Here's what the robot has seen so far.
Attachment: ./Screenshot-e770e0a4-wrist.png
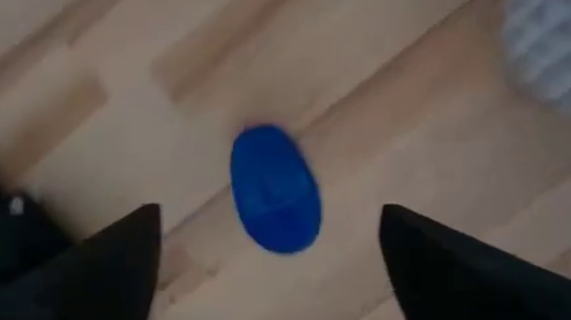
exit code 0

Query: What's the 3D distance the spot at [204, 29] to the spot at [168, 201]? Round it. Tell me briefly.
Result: They're about 0.12 m apart.
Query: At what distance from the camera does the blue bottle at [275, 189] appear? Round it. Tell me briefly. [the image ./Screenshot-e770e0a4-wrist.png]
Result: Looks like 0.21 m.
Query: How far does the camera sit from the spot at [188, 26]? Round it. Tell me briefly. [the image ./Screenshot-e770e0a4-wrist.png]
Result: Approximately 0.27 m.
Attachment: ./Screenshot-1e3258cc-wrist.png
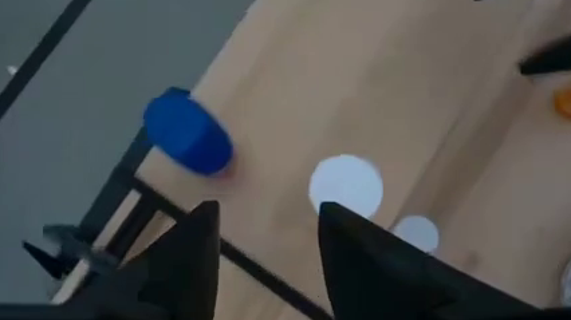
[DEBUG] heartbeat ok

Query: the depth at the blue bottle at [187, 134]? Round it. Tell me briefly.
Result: Approximately 0.27 m.
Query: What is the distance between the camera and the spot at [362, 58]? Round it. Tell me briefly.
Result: 0.37 m, roughly.
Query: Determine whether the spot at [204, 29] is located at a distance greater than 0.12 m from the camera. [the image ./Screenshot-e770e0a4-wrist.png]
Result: Yes.
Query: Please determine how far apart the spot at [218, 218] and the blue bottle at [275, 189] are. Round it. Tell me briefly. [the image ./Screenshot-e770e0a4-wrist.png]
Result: Roughly 0.11 m in a straight line.
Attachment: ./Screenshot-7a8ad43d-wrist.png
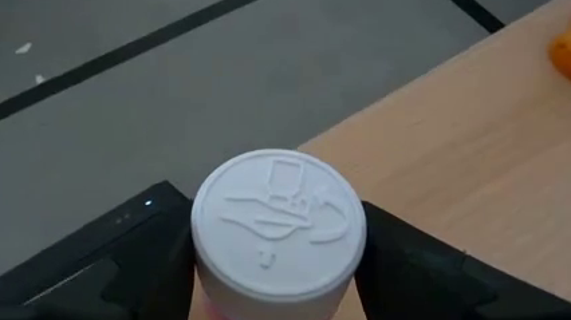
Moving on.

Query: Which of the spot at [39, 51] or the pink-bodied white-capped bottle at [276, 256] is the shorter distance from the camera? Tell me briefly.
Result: The pink-bodied white-capped bottle at [276, 256] is closer.
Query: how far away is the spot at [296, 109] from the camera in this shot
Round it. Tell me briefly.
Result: Depth: 1.39 m.
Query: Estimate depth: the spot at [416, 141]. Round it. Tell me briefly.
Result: Roughly 0.20 m.
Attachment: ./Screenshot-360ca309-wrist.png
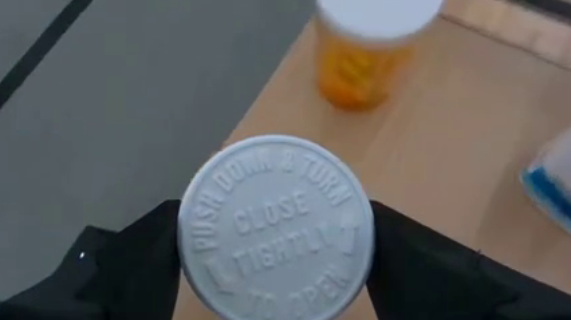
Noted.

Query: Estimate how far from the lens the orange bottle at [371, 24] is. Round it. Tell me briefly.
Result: I'd estimate 0.15 m.
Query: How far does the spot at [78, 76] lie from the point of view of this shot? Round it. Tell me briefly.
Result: Maybe 1.34 m.
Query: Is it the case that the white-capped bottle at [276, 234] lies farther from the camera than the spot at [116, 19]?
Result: No.
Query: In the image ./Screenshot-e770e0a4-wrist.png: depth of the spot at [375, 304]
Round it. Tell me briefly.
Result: I'd say 0.33 m.
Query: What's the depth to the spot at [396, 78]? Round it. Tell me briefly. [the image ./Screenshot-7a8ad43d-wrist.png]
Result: Around 1.46 m.
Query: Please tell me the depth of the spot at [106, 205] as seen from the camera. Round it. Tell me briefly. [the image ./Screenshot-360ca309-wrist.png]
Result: Approximately 1.21 m.
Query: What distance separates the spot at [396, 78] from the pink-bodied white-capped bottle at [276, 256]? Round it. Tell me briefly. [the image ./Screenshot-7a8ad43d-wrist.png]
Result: About 1.45 m apart.
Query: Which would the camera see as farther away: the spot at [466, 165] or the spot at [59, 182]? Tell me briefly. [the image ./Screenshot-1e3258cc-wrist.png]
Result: The spot at [59, 182] is farther.
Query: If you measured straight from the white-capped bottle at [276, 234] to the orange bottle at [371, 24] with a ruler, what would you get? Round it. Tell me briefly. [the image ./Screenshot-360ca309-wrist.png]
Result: Best guess: 0.09 m.
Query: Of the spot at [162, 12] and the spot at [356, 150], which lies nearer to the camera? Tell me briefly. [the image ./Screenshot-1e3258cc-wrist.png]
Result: The spot at [356, 150] is in front.
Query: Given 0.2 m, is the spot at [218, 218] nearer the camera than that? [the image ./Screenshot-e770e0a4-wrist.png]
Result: No.
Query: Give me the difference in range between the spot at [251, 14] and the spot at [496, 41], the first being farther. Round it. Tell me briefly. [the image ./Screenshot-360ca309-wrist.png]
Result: By about 1.18 m.
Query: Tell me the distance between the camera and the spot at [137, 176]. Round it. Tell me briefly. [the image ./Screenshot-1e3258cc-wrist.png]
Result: About 0.35 m.
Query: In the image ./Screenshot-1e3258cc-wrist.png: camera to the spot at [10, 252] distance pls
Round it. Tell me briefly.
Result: 1.36 m from the camera.
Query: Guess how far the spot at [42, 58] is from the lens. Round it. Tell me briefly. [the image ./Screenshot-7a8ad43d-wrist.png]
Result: That's 1.45 m.
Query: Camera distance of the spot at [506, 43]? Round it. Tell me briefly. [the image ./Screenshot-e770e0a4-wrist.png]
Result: It's roughly 0.28 m from the lens.
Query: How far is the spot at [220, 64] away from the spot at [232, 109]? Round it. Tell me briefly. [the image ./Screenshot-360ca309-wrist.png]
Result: About 0.16 m, straight-line.
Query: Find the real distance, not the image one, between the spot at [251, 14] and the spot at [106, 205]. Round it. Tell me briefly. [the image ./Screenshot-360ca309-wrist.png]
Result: Around 0.76 m, point to point.
